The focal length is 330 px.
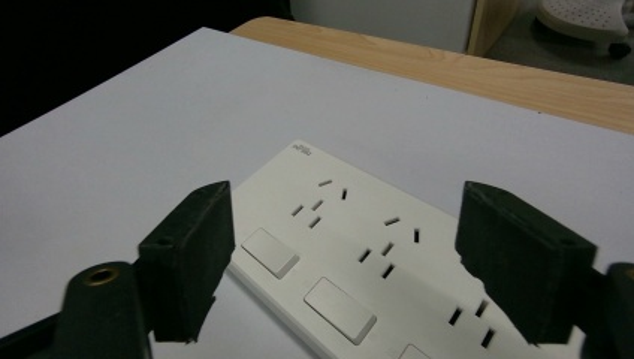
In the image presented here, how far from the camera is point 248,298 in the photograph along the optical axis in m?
0.170

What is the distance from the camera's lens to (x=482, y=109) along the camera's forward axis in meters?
0.241

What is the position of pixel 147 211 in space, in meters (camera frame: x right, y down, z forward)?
(-0.116, 0.022, 0.223)

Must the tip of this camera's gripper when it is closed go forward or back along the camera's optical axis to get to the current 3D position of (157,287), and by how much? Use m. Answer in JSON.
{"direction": "back", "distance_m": 0.046}

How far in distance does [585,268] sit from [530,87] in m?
0.275

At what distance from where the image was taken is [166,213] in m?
0.219

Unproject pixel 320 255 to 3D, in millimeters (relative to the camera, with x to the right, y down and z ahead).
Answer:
(2, 35, 153)

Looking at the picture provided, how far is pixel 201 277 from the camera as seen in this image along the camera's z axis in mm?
75

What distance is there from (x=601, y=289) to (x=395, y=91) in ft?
0.756

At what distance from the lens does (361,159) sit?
8.92 inches

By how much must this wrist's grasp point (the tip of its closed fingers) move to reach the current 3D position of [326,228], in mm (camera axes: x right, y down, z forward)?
(-3, 16, 50)

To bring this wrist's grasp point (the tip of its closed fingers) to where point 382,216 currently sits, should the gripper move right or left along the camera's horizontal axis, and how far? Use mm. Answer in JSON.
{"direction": "right", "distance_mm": 24}

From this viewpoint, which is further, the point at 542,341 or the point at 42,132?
the point at 42,132

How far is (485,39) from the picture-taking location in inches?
52.32

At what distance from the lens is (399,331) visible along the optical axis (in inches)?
4.93

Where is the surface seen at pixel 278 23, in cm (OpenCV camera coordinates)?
(-5.2, -22.4, 46.1)

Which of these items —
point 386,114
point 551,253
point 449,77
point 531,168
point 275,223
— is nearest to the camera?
point 551,253

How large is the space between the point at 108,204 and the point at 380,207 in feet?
0.640

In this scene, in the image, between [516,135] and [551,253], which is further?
[516,135]

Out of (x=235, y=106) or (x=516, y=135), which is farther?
(x=235, y=106)

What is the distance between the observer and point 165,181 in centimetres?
24.1

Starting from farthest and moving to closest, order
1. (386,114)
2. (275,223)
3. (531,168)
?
(386,114) > (531,168) > (275,223)

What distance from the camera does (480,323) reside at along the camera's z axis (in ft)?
0.402

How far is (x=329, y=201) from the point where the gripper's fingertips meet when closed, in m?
0.061

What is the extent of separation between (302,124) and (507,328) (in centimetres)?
19.2

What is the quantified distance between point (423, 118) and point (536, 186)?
0.289ft

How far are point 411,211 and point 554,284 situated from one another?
0.096 m
